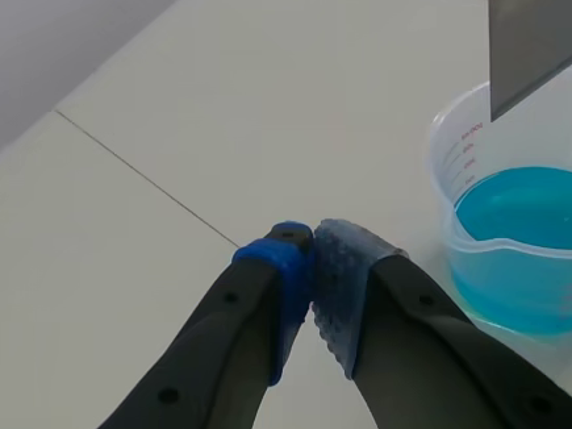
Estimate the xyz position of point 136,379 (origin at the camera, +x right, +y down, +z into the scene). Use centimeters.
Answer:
(-8.3, 9.1, 28.0)

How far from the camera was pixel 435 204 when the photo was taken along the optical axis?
29.4cm

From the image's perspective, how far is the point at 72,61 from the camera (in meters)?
0.585

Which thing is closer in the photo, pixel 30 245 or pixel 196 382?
pixel 196 382

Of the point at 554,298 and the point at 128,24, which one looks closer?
the point at 554,298

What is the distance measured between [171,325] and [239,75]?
20.7 cm

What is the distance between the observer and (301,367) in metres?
0.259

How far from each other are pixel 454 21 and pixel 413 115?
9.2 centimetres

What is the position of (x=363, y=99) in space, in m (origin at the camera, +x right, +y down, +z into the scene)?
(0.052, -0.078, 0.355)

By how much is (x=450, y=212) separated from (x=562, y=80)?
3.13 inches

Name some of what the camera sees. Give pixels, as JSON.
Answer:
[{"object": "filled beaker", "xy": [552, 250]}]

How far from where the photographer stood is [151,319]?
0.299m

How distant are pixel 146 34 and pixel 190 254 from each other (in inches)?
10.18

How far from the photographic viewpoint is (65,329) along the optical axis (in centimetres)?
31.1

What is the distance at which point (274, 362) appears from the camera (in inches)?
3.75

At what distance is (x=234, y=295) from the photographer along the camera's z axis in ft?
0.270

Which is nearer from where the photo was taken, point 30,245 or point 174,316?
point 174,316

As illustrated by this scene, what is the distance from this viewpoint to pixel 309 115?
359mm
